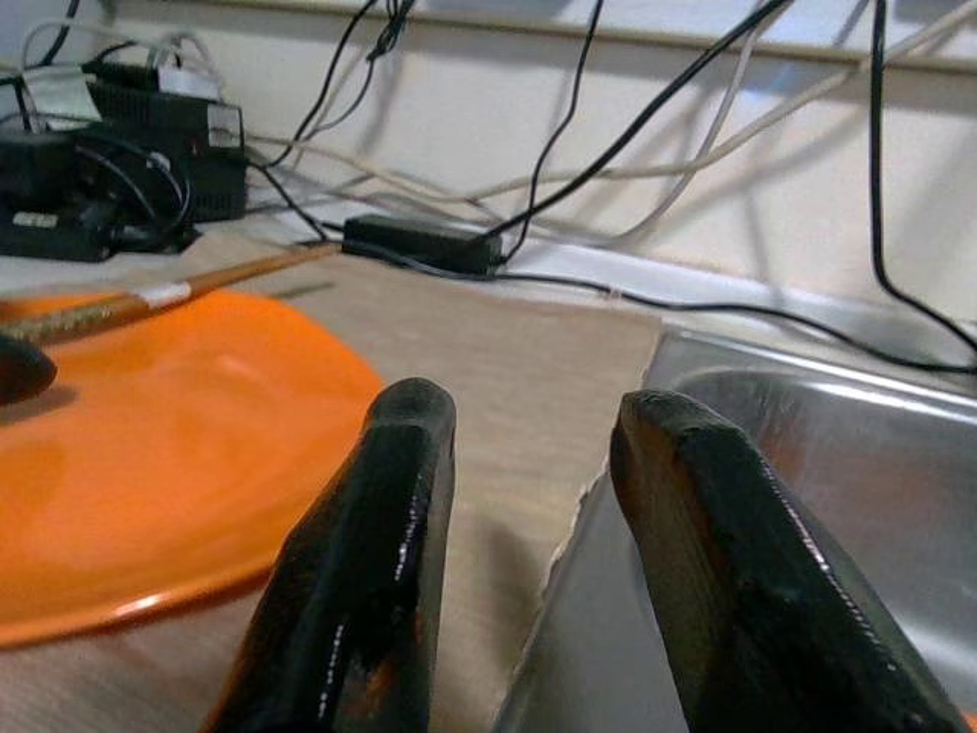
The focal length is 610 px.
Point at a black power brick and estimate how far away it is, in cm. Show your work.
Pixel: (449, 248)
Edges: (344, 230), (499, 257)
Apparent span = √((499 - 344)² + (257 - 230)²) = 157 px
Physical span ≈ 14.1 cm
Depth = focal length × physical span / apparent span = 610 × 14.1 / 157 = 54.8 cm
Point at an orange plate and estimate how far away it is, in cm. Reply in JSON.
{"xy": [188, 431], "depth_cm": 20.7}
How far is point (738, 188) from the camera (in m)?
0.49
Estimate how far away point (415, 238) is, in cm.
52.7
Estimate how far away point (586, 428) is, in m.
0.27
